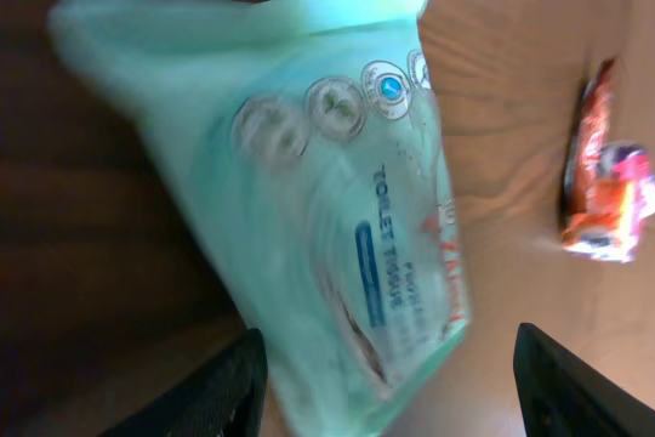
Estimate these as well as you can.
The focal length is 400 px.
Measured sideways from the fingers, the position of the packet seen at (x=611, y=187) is 8.6 inches right.
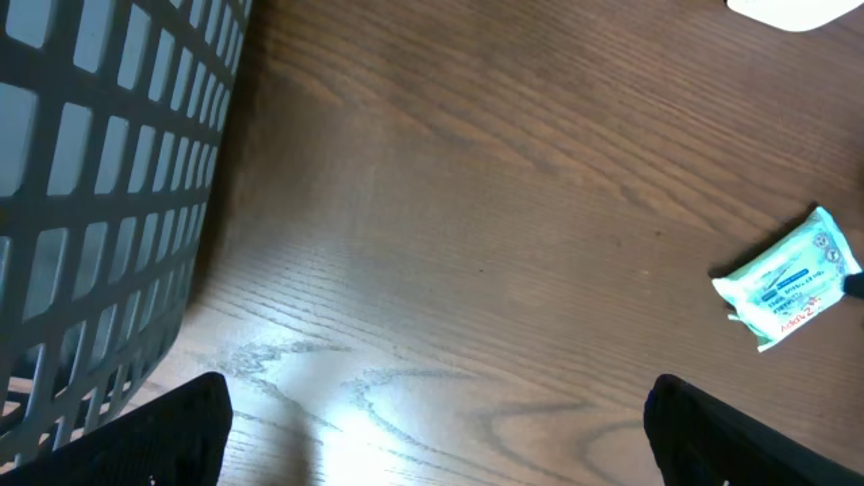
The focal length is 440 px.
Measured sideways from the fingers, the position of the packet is 12.6 inches right.
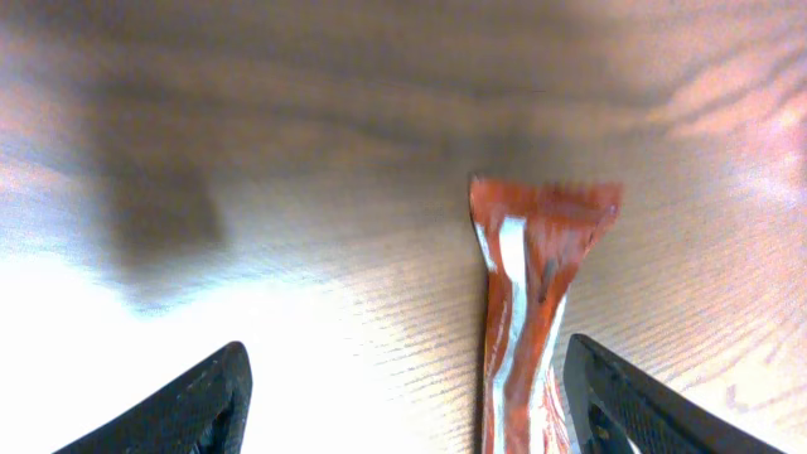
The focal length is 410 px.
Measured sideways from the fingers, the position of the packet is 2.3 inches right.
